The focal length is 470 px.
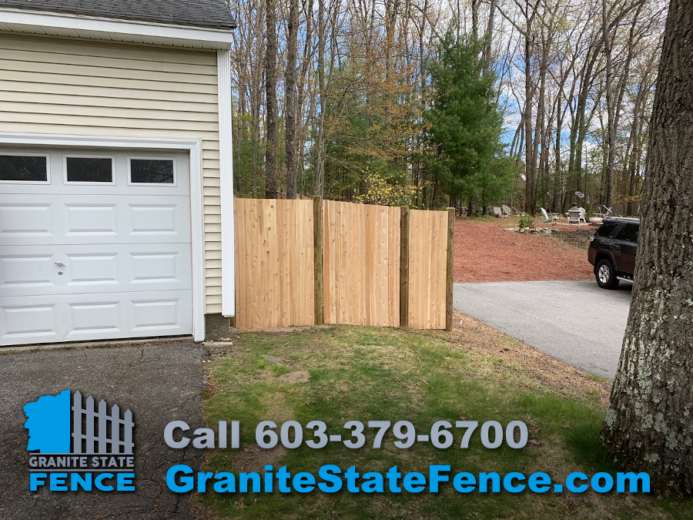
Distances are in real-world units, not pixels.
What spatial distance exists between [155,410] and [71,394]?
2.83 ft

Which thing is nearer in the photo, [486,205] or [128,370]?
[128,370]

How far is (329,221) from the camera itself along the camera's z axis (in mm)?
6543

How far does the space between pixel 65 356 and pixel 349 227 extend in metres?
3.74

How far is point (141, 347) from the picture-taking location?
5367 millimetres

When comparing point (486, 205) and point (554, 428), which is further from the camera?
point (486, 205)

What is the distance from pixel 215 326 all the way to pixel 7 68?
139 inches

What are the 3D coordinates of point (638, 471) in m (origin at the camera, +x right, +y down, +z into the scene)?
(1.81, 1.30, 2.91)

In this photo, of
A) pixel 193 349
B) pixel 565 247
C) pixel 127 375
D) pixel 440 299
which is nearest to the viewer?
pixel 127 375

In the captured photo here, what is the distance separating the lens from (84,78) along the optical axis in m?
5.16

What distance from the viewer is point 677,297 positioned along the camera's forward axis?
2807mm

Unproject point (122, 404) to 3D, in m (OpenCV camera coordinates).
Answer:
(-1.87, 1.21, 3.92)

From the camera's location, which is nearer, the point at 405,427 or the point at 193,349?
the point at 405,427

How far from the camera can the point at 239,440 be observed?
3357 mm

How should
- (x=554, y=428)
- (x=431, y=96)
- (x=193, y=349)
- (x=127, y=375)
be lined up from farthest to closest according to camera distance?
1. (x=431, y=96)
2. (x=193, y=349)
3. (x=127, y=375)
4. (x=554, y=428)

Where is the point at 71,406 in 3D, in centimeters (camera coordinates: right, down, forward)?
(-215, 114, 368)

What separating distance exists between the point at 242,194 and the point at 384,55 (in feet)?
29.7

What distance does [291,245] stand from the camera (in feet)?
21.0

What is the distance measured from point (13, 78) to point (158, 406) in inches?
152

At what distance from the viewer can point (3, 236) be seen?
517cm

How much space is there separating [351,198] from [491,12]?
12523 mm

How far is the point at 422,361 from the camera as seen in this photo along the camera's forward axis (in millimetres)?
5285

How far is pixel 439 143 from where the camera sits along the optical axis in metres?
19.6
